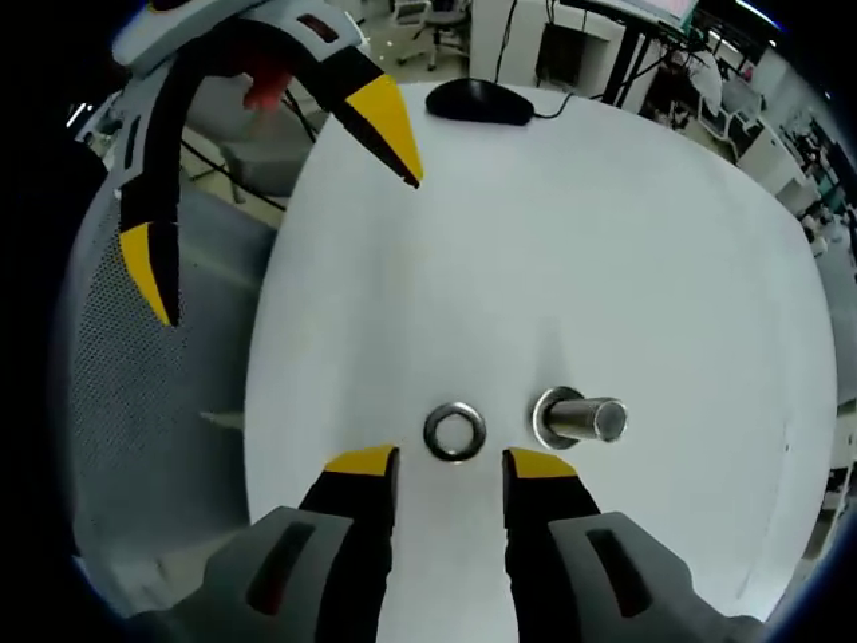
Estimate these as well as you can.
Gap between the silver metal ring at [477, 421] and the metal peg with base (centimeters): 2.5 centimetres
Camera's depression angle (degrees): 72 deg
